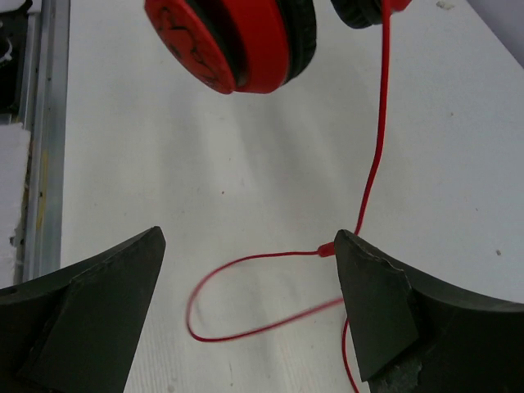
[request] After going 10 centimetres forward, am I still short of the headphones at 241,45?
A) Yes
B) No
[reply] B
